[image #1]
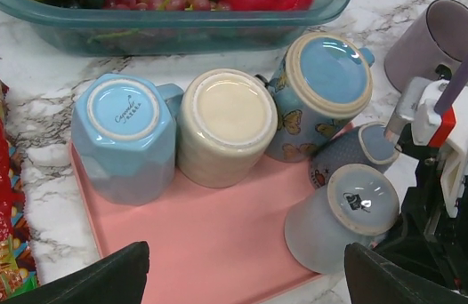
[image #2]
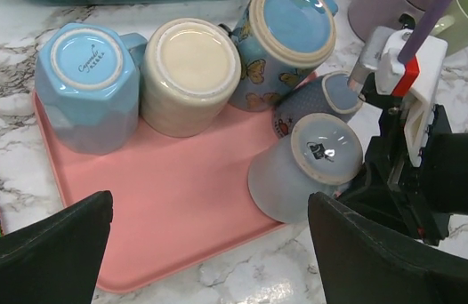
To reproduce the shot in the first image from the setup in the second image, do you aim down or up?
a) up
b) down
a

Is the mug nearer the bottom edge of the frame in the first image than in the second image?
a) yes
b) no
a

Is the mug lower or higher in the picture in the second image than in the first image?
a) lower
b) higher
b

